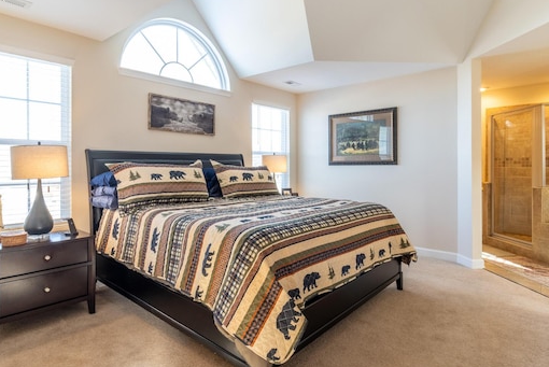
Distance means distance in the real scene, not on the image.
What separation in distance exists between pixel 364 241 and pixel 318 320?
2.41ft

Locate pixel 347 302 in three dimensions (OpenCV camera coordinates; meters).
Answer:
(0.52, 0.85, 2.32)

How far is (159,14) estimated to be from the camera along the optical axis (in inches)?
146

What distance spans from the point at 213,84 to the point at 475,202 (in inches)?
138

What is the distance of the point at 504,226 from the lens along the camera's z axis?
491 centimetres

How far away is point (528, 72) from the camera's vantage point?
14.1 feet

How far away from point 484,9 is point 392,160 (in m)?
1.92

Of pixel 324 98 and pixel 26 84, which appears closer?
pixel 26 84

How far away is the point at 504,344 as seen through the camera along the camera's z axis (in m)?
2.09

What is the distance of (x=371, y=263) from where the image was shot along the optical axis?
252cm

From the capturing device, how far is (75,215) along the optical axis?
3.08 m

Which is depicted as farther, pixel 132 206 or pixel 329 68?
pixel 329 68

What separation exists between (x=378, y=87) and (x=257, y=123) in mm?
1783

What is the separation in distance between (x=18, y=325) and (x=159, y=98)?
2.46 metres

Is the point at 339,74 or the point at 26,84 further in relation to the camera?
the point at 339,74

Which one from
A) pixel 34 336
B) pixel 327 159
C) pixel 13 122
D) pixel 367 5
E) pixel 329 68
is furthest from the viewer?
pixel 327 159

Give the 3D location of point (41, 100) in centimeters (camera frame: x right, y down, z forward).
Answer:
(-202, -71, 290)

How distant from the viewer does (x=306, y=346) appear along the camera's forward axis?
1.93 m

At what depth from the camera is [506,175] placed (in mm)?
4947

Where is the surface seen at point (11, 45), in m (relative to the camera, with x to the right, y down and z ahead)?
(-2.11, -1.10, 2.71)

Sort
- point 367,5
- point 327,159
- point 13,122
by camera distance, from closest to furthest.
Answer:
1. point 13,122
2. point 367,5
3. point 327,159

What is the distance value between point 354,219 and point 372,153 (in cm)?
251

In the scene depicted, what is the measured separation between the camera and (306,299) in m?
1.80
